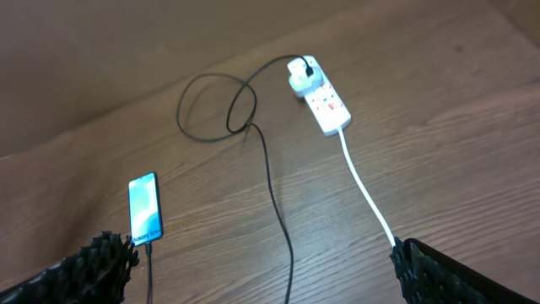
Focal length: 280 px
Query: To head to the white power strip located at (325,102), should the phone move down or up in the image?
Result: up
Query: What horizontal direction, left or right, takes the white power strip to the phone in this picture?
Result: left
